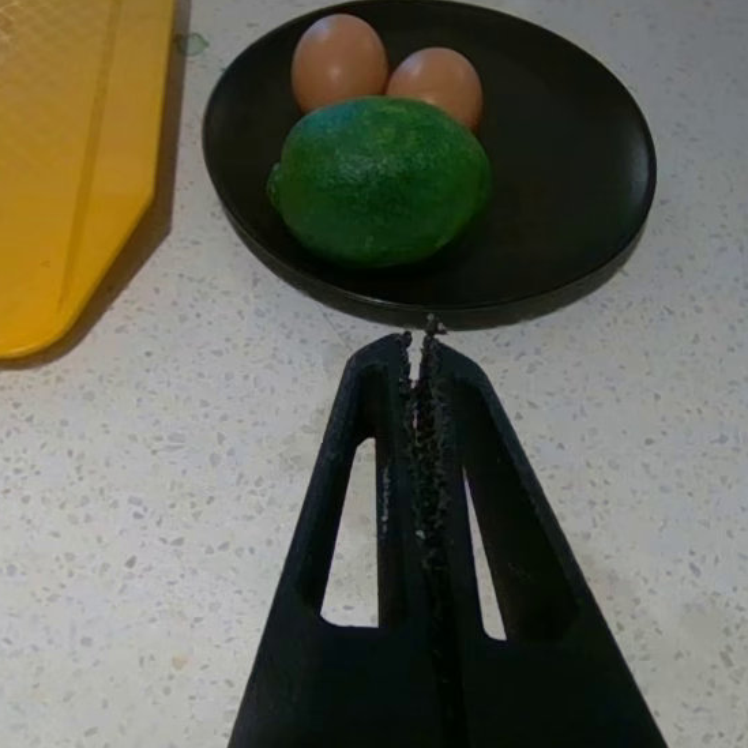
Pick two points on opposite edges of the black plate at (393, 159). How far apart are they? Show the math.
Real span ~ 19.7 cm
Edges: (206, 159), (654, 159)
Span in the image = 654 - 206 = 448 px
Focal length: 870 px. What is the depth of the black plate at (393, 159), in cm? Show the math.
Distance from the camera = focal length * real span / span in the image = 870 * 19.7 / 448 = 38.3 cm
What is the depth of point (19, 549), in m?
0.30
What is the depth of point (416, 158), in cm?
31.6
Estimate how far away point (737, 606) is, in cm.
30.3
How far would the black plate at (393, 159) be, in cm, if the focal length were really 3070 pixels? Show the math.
Distance from the camera = focal length * real span / span in the image = 3070 * 19.7 / 448 = 135.0 cm
